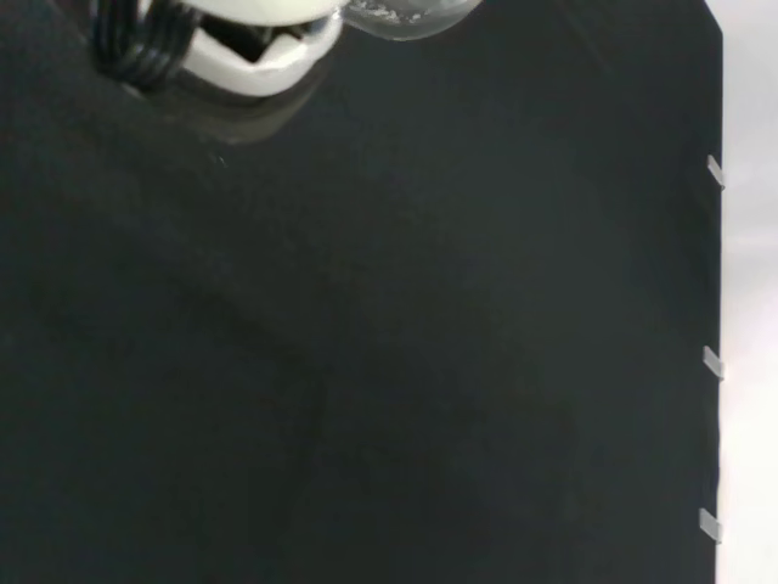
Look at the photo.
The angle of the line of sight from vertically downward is 48°.
